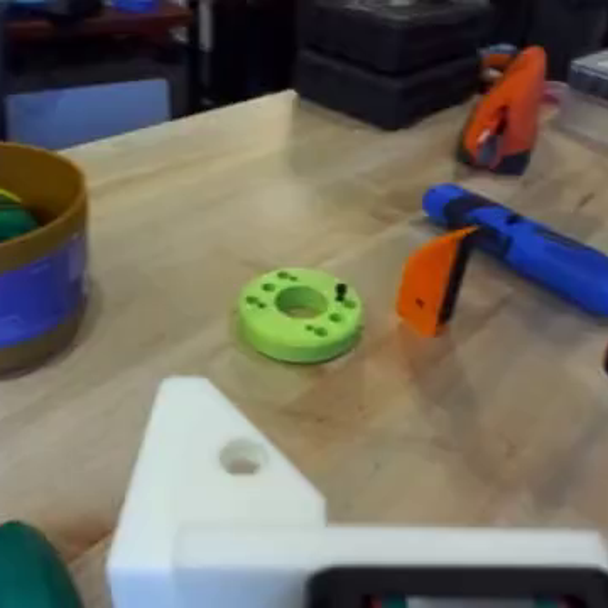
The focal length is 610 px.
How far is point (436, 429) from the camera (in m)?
0.382
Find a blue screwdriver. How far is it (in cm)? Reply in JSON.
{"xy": [548, 255], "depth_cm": 49.3}
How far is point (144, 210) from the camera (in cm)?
55.4
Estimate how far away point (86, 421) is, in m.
0.359
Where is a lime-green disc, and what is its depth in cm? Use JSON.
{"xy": [299, 306], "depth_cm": 46.0}
